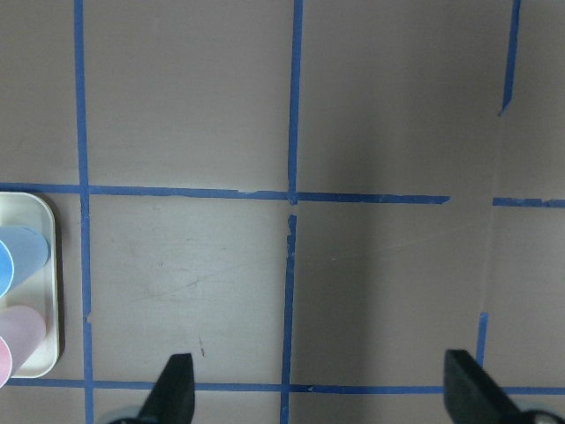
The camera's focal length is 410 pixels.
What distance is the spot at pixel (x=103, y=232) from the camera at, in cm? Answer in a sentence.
From where the picture was taken, the spot at pixel (x=103, y=232) is about 48.1 cm away.
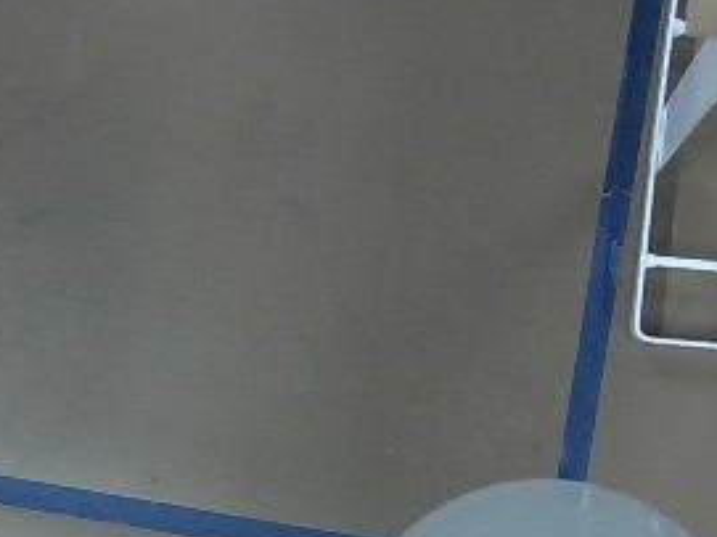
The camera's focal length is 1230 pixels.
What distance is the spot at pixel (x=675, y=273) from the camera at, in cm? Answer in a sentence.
From where the picture was taken, the spot at pixel (x=675, y=273) is about 41.4 cm away.
